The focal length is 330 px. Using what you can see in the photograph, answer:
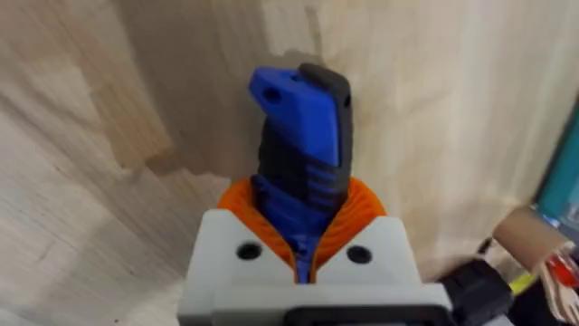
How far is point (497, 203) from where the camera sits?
0.41 m

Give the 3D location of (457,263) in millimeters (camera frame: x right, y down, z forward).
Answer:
(248, 160, 500)

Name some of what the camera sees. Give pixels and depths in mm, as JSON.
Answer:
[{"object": "blue screwdriver", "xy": [300, 136], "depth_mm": 144}]

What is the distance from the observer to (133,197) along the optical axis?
18.2 centimetres

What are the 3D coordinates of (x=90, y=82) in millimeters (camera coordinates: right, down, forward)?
(-84, -31, 136)

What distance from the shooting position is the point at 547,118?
1.042 ft

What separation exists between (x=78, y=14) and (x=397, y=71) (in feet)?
0.54

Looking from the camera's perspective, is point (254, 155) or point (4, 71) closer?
point (4, 71)

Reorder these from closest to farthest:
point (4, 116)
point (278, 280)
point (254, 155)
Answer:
point (278, 280), point (4, 116), point (254, 155)

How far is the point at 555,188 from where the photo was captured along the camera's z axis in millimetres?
388

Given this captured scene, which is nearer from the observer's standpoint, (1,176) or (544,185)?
(1,176)

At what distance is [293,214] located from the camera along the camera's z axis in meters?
0.16

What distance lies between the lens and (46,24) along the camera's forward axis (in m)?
0.12

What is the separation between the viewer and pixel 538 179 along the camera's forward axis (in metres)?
0.41

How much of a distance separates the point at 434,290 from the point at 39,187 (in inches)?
6.91

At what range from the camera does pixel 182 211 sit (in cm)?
20.4

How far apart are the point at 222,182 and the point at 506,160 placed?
0.30 metres

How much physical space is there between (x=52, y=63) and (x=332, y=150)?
0.12 m
